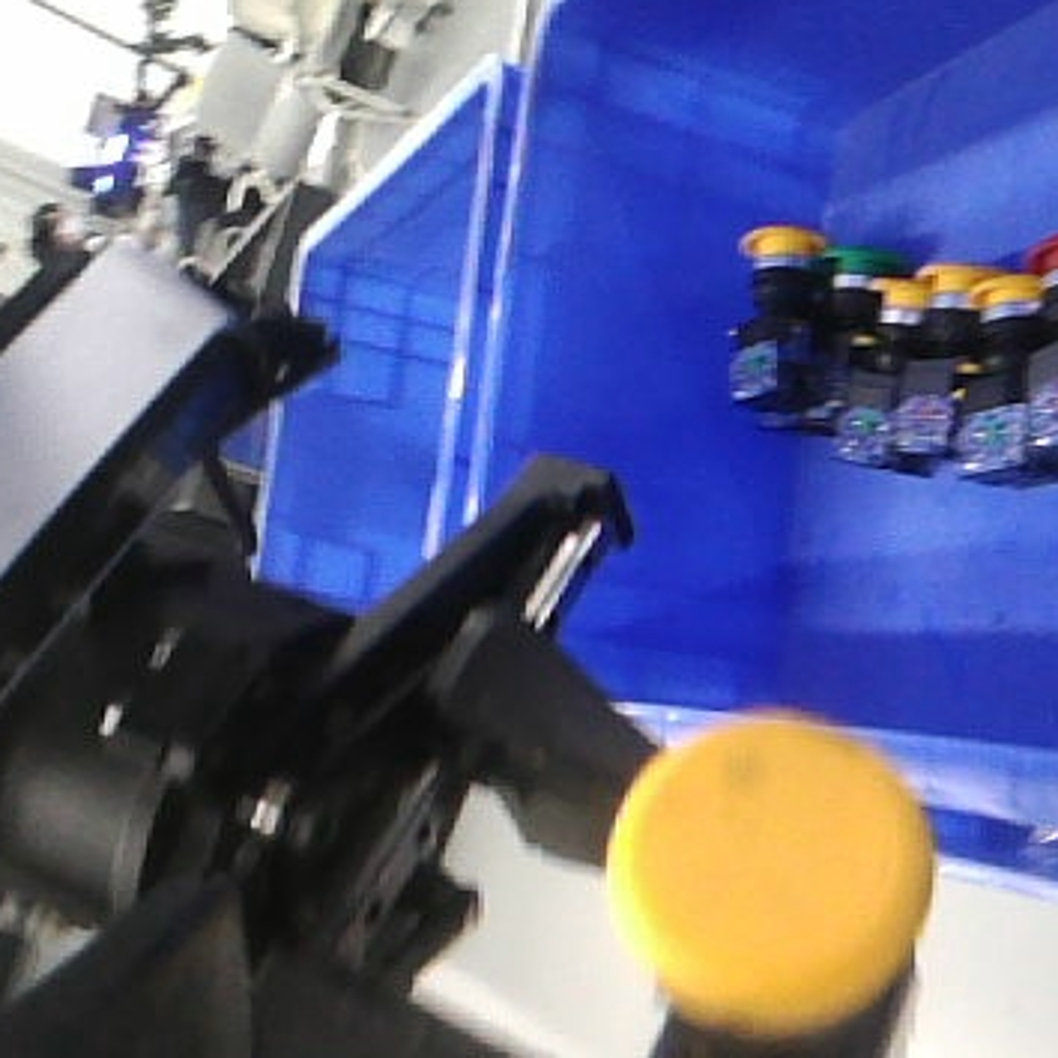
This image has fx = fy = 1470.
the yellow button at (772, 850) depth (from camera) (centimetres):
17.2
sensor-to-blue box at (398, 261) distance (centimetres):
103.2
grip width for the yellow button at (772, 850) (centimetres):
3.8
